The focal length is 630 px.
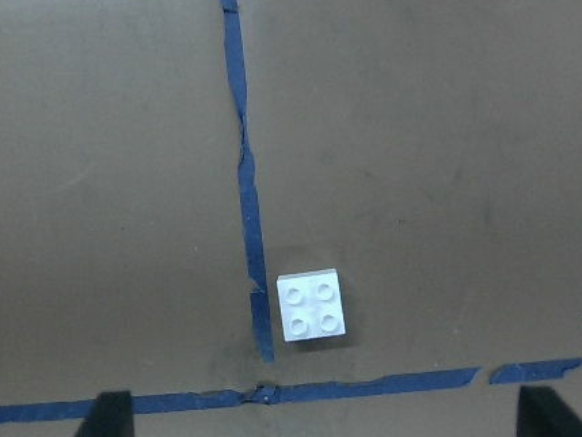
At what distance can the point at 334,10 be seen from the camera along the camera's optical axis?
0.338 metres

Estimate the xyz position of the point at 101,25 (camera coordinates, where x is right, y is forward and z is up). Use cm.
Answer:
(-10.6, 34.5, 10.8)

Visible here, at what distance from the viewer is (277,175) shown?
1.132 ft

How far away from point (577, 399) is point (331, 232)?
15.6cm

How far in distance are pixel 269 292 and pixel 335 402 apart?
6.9cm

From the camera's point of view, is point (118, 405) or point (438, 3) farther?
point (438, 3)

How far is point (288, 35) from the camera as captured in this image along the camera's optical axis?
340 millimetres

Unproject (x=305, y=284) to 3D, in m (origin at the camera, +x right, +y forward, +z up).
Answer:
(0.008, 0.327, -0.034)

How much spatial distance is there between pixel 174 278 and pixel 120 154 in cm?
7.6

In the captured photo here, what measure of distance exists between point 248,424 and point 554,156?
219mm

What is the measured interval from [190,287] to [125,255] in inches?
1.59

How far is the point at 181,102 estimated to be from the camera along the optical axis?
1.132ft

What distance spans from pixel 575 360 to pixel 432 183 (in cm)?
12.0

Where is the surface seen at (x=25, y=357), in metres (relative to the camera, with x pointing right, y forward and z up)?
(-0.150, 0.358, -0.078)

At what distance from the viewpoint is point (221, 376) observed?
0.353 m

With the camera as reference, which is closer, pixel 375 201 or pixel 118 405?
pixel 118 405

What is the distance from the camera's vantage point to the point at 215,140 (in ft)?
1.134

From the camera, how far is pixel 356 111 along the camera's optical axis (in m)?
0.341

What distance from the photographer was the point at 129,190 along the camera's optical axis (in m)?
0.349

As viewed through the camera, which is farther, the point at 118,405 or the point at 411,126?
the point at 411,126

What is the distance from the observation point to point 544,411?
13.6 cm
